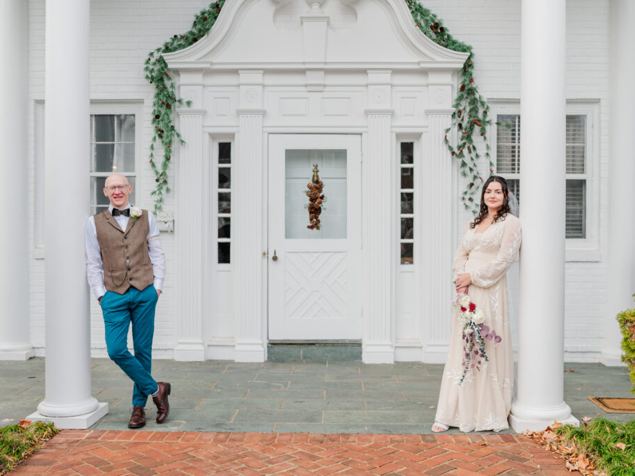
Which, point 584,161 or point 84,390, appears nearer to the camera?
point 84,390

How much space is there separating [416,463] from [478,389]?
864 mm

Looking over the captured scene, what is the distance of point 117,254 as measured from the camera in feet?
14.6

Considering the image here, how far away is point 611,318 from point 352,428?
3723 mm

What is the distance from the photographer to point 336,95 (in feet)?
22.2

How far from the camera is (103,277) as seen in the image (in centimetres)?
452

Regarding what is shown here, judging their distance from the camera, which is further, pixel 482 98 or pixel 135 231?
pixel 482 98

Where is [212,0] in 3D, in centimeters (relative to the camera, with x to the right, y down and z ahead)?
(-118, -269, 682)

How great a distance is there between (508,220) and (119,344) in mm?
3014

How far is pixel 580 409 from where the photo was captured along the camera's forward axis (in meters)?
4.96

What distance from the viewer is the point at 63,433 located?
4.35 m

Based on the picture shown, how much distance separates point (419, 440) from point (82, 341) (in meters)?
2.61

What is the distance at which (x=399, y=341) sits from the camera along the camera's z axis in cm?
682

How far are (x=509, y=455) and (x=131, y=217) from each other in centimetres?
314

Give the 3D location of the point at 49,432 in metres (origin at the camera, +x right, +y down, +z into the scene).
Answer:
(-1.91, 1.38, 4.27)

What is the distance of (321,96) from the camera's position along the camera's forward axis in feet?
22.2

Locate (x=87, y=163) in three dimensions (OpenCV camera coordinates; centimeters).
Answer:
(-179, -58, 467)

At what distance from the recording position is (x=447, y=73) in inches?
263

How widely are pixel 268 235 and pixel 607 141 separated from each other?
3909 millimetres

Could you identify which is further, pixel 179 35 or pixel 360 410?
pixel 179 35

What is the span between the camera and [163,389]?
465 cm
